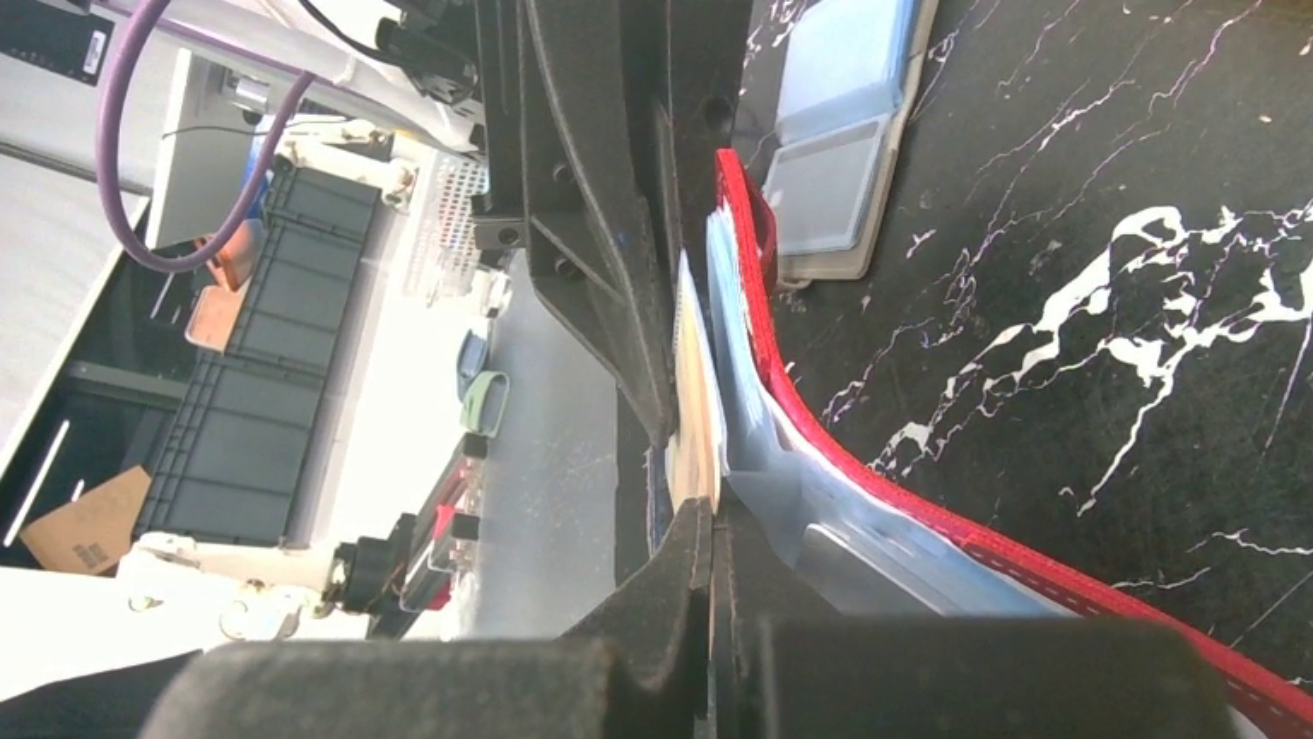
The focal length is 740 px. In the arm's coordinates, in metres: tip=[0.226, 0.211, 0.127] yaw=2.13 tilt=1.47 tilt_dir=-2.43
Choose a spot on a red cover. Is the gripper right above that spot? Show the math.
Red cover: at (1312, 734)
Where the gripper would land: (1065, 599)
Offset right in the image ≈ 0.049 m
Offset up in the image ≈ -0.040 m
Image right, in the arm's axes = (cos(yaw), sin(yaw)) = (cos(2.13), sin(2.13)) = (-0.531, 0.848)
Image up, in the arm's axes = (-sin(yaw), cos(yaw)) = (-0.848, -0.531)
Move = offset right × image right + offset up × image up = 0.049 × (-0.531, 0.848) + (-0.040) × (-0.848, -0.531) = (0.008, 0.063) m
Goal = tip + move = (0.226, 0.211) + (0.008, 0.063) = (0.234, 0.274) m
Length of the move = √(0.008² + 0.063²) = 0.064 m
Lined up (within 0.02 m)? 0.064 ≥ 0.02, so no
